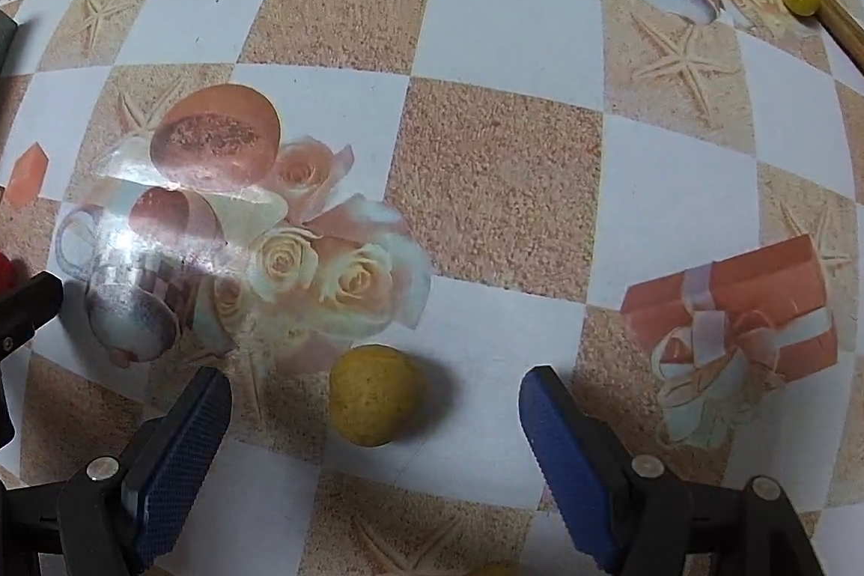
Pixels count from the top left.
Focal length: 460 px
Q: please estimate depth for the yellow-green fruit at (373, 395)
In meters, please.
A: 0.108 m
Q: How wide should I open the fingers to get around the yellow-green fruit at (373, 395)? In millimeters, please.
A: 25 mm
